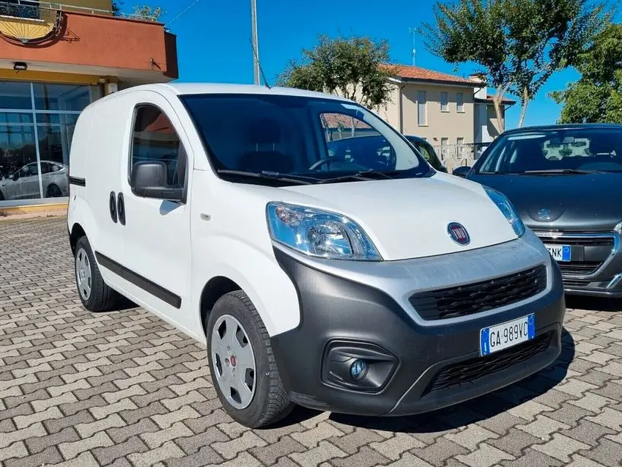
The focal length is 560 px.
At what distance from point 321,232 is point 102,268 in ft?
8.86

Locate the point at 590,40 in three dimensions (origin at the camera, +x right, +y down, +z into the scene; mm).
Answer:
(9730, -6700, 19090)

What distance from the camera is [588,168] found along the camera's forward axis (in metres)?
5.27

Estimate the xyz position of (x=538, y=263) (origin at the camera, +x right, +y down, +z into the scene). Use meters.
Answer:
(1.14, 0.15, 2.77)

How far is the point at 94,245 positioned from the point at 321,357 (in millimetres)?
2893

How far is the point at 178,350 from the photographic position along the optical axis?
4.04 metres

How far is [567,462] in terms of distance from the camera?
2504mm

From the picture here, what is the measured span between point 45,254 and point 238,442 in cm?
690

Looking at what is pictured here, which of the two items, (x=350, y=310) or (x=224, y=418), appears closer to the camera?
(x=350, y=310)

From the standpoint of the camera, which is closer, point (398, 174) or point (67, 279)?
point (398, 174)

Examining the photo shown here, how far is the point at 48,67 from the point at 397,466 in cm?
1419

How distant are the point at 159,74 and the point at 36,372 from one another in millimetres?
12457

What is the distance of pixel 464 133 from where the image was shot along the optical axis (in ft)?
130

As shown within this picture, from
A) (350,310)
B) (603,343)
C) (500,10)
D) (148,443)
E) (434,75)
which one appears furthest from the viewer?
(434,75)

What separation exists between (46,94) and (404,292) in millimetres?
14865

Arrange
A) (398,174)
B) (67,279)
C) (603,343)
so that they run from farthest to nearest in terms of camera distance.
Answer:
(67,279) > (603,343) > (398,174)

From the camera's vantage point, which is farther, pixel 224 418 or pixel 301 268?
pixel 224 418

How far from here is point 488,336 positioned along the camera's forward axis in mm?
2465

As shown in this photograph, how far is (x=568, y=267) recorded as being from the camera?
4270mm

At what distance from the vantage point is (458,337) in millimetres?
2374

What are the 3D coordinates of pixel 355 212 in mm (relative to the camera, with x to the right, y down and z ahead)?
(207, -99, 2561)

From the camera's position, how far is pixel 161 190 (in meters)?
3.14

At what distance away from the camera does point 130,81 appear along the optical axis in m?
16.1
